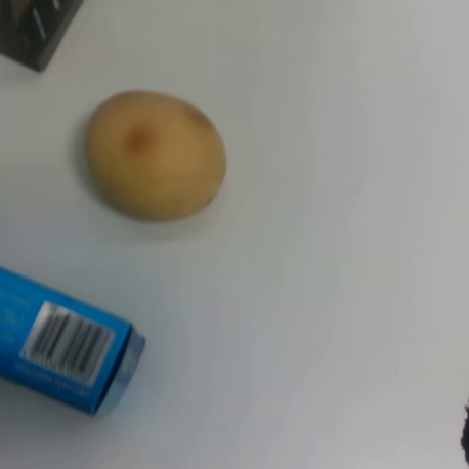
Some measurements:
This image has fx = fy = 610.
lateral offset of the potato from the gripper fingers?
3.2 cm left
Going 10 cm along the direction the fingers point: short of the potato still? True or false?
true
If I want the jaws centered on the potato vertically in the wrist view, how far up or down do I go?
0.5 cm up
